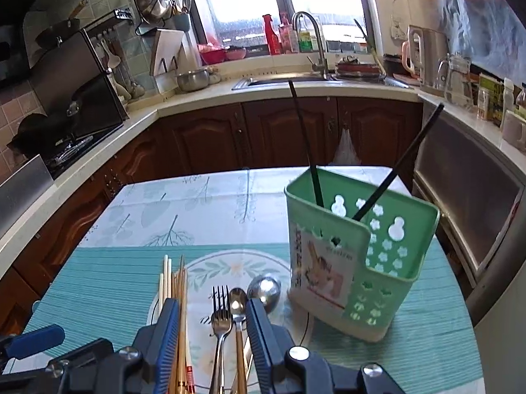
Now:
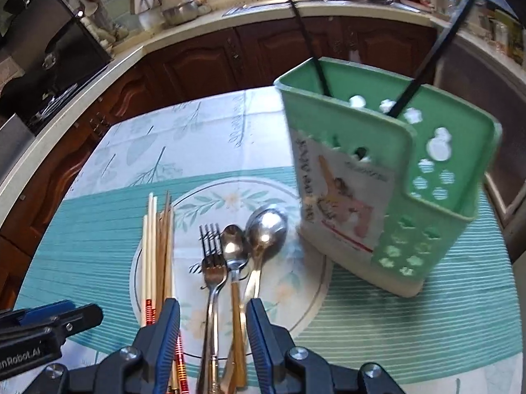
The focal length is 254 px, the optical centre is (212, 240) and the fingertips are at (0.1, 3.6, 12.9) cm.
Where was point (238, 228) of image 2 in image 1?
[242, 290]
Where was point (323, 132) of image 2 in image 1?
[312, 226]
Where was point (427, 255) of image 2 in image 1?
[383, 308]
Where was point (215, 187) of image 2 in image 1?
[222, 256]
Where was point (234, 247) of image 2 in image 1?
[238, 304]
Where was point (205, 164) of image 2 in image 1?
[214, 235]
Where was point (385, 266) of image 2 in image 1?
[354, 318]
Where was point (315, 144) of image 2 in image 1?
[307, 233]
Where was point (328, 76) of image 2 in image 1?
[320, 181]
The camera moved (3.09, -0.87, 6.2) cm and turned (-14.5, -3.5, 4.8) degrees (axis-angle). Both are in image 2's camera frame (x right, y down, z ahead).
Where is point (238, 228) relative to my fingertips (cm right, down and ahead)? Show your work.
Same point in image 1: (242, 290)
Lens distortion: small
With the camera's turn undone = (242, 290) rotated by (14.5, 3.5, -4.8) degrees = (259, 222)
Disparity in x = 259 - 238 = 21 px
Pixels from centre = 259 - 212 = 47 px
Depth = (focal length * move right - pixels from centre * move ahead) / disparity = (254 * 3.09 - 47 * 6.2) / 21 = (784.86 - 291.4) / 21 = 493.46 / 21 = 23.5 cm
Right of the camera = (x - centre x) * depth / focal length = (238 - 212) * 23.5 / 254 = 2.4 cm
Down from the camera = (y - centre y) * depth / focal length = (228 - 240) * 23.5 / 254 = -1.1 cm
Offset = (right, down, depth) - fingertips = (2.4, -1.1, 23.5) - (0.1, 3.6, 12.9) = (2.3, -4.7, 10.6) cm
Between the fingers? no
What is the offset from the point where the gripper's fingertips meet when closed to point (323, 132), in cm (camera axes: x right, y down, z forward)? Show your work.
Same point in image 1: (312, 226)
Lens distortion: too large to triangulate
Depth: about 11.3 cm
Right of the camera: about 5.7 cm
Down from the camera: about -5.6 cm
Offset = (right, down, depth) - fingertips = (5.7, -5.6, 11.3) - (0.1, 3.6, 12.9) = (5.6, -9.2, -1.6) cm
Between the fingers? no
